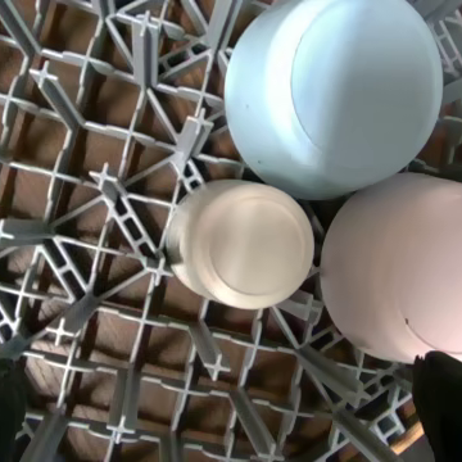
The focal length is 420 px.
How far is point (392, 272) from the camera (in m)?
0.21
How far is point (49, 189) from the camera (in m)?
0.27
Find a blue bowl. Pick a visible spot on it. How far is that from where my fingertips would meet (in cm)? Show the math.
Where the fingertips would meet: at (208, 379), depth: about 9.5 cm
Blue bowl: at (331, 89), depth: about 20.4 cm
Ahead = object depth - fingertip depth = 20.4 - 9.5 = 10.9 cm
Right of the fingertips: about 6.0 cm
Down from the fingertips: about -10.4 cm
Distance = sqrt(ahead^2 + right^2 + down^2) = sqrt(10.9^2 + 6.0^2 + (-10.4)^2) = 16.2 cm
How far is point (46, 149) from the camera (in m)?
0.28
